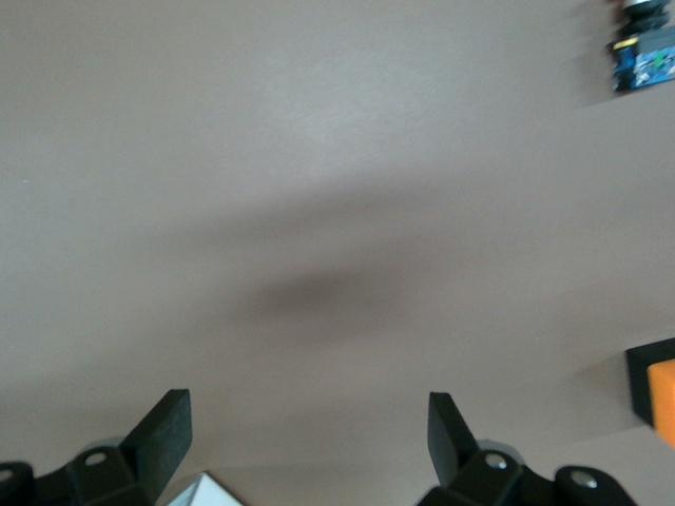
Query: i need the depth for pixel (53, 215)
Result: Around 36.8 centimetres.
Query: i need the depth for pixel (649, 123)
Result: Around 35.5 centimetres.
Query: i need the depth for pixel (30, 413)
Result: Around 41.6 centimetres.
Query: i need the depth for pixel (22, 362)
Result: Around 40.2 centimetres.
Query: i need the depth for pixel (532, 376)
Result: Around 41.2 centimetres.
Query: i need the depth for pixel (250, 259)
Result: Around 38.0 centimetres.
